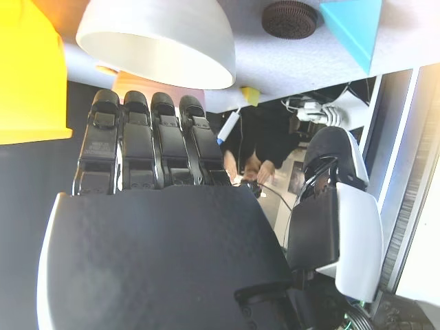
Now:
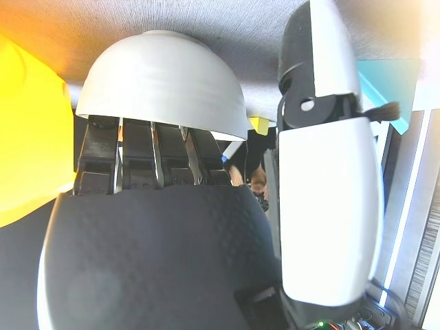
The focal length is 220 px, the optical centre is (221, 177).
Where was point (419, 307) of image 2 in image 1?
[393, 274]
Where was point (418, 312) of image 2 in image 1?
[392, 278]
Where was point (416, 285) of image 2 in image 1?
[392, 254]
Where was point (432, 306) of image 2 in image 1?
[405, 272]
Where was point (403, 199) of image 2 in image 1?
[384, 173]
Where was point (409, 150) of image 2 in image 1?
[392, 127]
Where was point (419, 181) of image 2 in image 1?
[400, 155]
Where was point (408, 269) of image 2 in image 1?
[385, 239]
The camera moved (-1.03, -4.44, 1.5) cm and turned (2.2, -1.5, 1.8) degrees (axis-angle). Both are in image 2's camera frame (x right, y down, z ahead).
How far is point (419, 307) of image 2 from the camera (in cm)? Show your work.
In image 1: (393, 274)
Lens distortion: too large to triangulate
Depth by eye ≈ 36.0 cm
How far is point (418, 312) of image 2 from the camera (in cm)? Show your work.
In image 1: (392, 278)
Lens distortion: too large to triangulate
Depth by eye ≈ 36.0 cm
